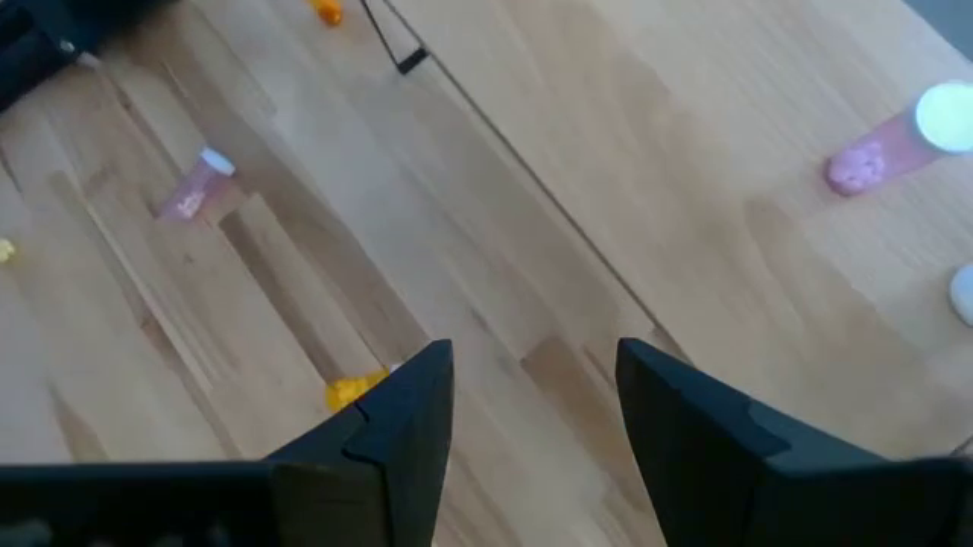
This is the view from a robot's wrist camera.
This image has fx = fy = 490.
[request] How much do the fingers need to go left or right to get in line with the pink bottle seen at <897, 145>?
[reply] 14.2 cm to the right or so.
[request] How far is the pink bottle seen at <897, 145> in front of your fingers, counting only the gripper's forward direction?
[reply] Close to 9.6 cm.
